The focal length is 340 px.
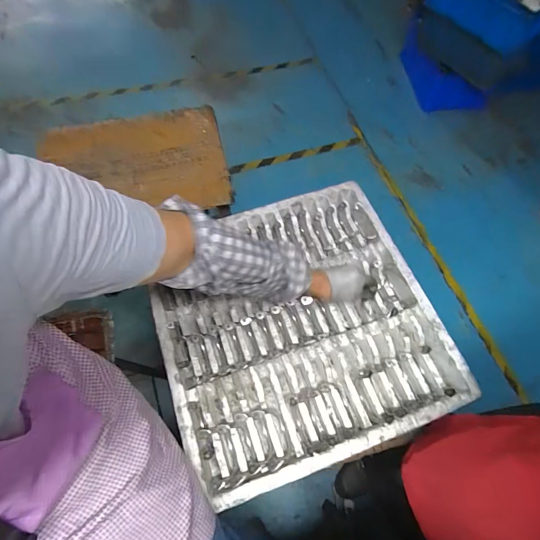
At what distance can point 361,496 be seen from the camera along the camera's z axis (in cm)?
101.9

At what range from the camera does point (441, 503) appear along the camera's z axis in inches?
20.12

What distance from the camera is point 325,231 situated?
822 millimetres

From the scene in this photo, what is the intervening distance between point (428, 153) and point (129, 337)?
6.308 feet

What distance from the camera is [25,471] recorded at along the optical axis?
36.6 cm

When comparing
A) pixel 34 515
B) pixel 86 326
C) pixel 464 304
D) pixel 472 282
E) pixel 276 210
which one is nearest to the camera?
pixel 34 515

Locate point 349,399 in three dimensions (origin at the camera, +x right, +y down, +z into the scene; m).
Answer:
(0.155, 0.251, 0.658)

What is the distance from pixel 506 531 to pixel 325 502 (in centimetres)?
76.8

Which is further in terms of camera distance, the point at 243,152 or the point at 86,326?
the point at 243,152

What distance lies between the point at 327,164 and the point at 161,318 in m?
1.267

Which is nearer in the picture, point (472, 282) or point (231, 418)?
point (231, 418)

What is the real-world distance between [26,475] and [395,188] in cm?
161.0

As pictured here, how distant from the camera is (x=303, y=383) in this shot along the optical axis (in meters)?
0.696

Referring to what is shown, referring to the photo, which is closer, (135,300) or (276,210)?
(276,210)

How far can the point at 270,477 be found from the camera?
57.5cm

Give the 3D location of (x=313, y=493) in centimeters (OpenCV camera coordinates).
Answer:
(13.4, 69.1, 104.9)

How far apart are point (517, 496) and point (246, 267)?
1.347 ft

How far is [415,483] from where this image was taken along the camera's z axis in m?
0.581

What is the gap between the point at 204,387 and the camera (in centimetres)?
63.9

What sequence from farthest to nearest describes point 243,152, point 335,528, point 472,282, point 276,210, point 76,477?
point 243,152, point 472,282, point 335,528, point 276,210, point 76,477

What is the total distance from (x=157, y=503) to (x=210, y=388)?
20.7cm

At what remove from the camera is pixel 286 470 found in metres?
0.579

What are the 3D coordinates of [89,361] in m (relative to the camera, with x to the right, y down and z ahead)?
(-0.265, 0.135, 0.499)
